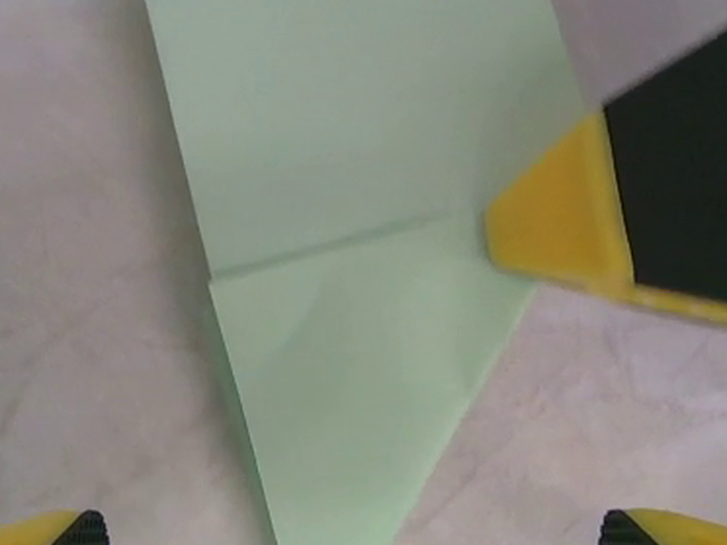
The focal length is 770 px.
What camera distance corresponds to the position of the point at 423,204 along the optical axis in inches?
8.81

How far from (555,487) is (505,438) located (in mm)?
23

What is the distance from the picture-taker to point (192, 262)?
7.80 inches

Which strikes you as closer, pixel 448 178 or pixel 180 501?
pixel 180 501

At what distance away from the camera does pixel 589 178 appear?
0.148 meters

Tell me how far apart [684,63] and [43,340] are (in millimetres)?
149

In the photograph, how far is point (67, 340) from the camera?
179 mm

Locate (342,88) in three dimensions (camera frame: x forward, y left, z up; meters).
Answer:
(0.219, 0.006, 0.053)

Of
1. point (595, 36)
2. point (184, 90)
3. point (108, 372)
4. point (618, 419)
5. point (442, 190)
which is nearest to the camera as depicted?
point (108, 372)

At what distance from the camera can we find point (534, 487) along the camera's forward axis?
0.760ft

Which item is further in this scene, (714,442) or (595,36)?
(595,36)

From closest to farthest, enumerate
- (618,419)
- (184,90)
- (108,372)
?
(108,372) → (184,90) → (618,419)

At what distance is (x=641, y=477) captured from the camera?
0.253 metres

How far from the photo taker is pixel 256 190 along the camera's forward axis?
0.652 ft

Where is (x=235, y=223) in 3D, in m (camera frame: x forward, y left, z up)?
(0.197, 0.033, 0.013)

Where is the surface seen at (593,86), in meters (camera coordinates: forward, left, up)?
(0.291, -0.087, 0.070)

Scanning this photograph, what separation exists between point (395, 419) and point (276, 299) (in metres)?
0.043

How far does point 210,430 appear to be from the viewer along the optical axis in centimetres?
18.9

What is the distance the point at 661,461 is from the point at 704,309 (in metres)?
0.117

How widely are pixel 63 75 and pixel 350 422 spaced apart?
0.379ft

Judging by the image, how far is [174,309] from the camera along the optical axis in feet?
0.632

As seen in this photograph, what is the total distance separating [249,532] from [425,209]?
0.100 metres

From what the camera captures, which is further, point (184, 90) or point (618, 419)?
point (618, 419)
